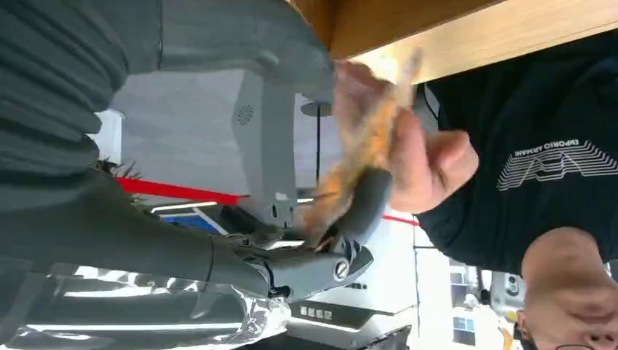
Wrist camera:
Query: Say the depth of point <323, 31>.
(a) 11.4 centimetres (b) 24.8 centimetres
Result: b
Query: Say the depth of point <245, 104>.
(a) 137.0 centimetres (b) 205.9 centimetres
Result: a
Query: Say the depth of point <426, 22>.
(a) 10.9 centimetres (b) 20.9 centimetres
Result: b
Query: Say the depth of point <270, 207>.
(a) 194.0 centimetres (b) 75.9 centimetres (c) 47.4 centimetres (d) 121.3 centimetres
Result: d
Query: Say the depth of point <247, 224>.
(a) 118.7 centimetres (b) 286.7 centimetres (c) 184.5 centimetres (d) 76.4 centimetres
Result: a
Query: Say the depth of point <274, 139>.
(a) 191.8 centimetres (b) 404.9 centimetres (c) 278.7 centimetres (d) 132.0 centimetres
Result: d
